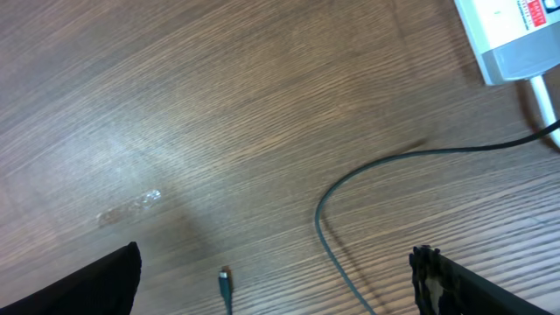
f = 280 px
Question: Point (383, 185) is how far from the camera?
Answer: 0.275 meters

Question: How far back from the lens is point (422, 236)?
Answer: 0.274 meters

Question: Ranking point (356, 261) and point (465, 271) by distance from the camera, which comes out farther?
Answer: point (356, 261)

